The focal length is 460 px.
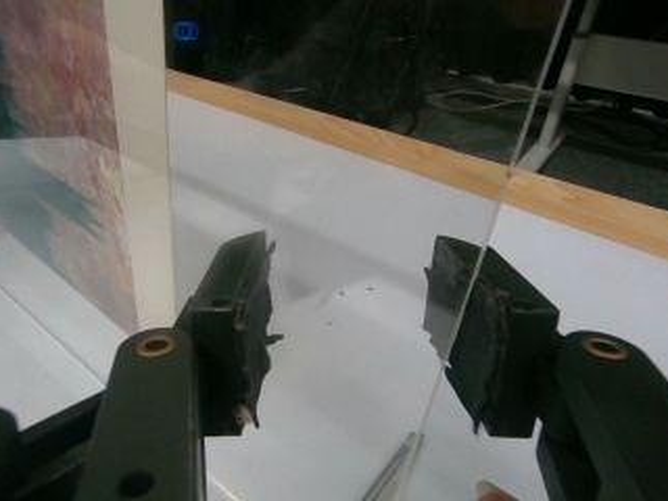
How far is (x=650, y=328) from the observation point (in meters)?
0.253

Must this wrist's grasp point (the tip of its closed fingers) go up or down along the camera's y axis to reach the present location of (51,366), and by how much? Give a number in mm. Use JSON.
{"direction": "down", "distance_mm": 54}

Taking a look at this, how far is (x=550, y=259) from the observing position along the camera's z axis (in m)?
0.292

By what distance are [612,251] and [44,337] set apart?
1.132 ft

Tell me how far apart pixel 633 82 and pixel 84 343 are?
66.88 inches

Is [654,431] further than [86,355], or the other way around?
[86,355]

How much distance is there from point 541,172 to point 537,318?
5.338ft

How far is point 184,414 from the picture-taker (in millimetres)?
56

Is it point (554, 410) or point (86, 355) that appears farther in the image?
point (86, 355)

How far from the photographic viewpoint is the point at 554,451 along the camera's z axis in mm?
72

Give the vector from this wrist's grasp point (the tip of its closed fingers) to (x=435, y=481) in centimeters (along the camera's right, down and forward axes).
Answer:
(4.0, 8.9, 7.8)

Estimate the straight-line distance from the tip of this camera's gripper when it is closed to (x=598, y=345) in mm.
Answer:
57

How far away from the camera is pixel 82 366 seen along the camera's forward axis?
0.227m

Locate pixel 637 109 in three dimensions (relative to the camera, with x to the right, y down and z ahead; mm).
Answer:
(1137, -530, 1765)

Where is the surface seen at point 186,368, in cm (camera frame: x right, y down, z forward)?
(-2.1, 1.7, 6.4)

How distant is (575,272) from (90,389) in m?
0.280

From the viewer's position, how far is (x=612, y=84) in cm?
146.9

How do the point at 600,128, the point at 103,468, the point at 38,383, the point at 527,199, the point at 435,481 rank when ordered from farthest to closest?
the point at 600,128
the point at 527,199
the point at 38,383
the point at 435,481
the point at 103,468

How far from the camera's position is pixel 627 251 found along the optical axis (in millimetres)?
299

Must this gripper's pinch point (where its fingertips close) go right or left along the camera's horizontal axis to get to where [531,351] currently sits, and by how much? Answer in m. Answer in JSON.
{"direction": "right", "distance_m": 0.031}

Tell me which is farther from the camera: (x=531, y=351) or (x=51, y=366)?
(x=51, y=366)

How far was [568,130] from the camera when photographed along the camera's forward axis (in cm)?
173.2

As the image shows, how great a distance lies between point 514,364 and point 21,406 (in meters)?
0.231

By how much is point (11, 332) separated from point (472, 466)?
24.8 centimetres

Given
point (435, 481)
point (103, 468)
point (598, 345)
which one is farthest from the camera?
point (435, 481)

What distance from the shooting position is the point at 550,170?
60.91 inches

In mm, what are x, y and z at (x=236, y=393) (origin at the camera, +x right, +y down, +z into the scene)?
(-17, 25, 77)
